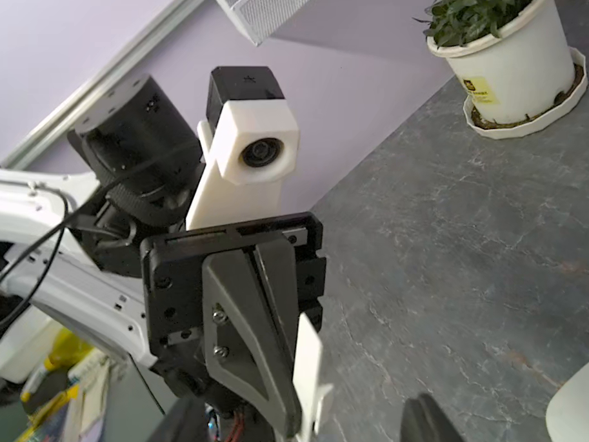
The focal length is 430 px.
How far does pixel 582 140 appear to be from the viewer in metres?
0.502

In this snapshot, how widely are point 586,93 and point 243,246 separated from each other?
547 millimetres

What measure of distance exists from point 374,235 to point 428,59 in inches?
14.09

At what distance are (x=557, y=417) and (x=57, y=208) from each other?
41.6cm

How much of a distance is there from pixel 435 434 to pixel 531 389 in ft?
1.199

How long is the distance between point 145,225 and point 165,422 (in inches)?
8.44

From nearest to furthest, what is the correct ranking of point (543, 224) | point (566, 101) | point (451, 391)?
point (451, 391)
point (543, 224)
point (566, 101)

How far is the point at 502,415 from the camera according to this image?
390mm

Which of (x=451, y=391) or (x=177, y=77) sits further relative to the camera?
(x=177, y=77)

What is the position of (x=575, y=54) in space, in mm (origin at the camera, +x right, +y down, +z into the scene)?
(383, -212, 567)

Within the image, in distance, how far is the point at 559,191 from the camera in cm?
48.0

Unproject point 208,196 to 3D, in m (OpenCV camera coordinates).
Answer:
(-0.036, -0.010, 0.184)

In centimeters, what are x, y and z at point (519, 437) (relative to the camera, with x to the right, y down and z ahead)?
(18.5, 16.4, 37.3)

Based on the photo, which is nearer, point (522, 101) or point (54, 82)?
point (522, 101)

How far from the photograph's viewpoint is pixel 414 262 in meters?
0.557

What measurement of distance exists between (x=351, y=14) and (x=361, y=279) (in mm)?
425

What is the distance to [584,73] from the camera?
1.790 feet

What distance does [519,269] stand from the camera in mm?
458

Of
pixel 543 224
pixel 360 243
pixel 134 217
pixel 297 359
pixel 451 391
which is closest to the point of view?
pixel 297 359

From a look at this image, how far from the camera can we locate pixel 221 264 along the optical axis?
195mm

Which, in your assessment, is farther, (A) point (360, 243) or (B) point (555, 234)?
(A) point (360, 243)

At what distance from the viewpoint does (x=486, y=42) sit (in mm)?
494

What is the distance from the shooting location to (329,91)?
0.768 m
